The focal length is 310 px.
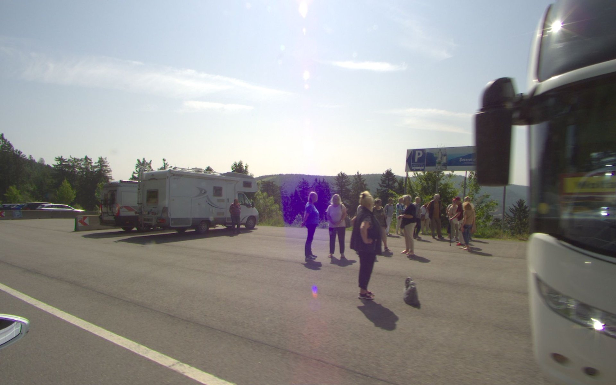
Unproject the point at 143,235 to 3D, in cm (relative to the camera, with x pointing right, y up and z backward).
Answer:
(-776, -166, -1481)

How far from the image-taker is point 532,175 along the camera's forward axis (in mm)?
2272

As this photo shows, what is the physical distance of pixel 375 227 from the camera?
15.8 feet

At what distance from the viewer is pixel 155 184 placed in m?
14.1

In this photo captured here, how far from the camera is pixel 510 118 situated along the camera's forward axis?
1703 mm

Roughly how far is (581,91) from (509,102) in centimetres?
52

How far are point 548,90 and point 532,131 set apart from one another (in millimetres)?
345

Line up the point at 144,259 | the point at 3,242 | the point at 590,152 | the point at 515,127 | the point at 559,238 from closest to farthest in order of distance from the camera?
1. the point at 515,127
2. the point at 559,238
3. the point at 590,152
4. the point at 144,259
5. the point at 3,242

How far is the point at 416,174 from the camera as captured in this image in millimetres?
19318

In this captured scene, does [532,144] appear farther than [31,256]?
No

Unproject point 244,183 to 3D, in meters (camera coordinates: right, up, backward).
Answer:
(-3.70, 0.87, -18.37)

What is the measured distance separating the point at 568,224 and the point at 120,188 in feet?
56.6

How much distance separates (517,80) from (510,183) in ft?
1.78

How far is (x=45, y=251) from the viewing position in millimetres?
9689

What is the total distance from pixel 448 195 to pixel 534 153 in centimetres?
1766

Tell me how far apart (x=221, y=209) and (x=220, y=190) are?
1808mm

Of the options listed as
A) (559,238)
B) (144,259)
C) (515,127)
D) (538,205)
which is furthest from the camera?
(144,259)

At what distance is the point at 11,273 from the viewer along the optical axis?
676 cm

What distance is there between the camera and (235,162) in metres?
24.6

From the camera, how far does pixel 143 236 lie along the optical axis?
1395cm

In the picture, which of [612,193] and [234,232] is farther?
[234,232]

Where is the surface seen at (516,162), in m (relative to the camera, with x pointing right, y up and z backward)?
(1.11, 0.19, -1.68)

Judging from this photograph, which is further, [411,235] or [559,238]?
[411,235]
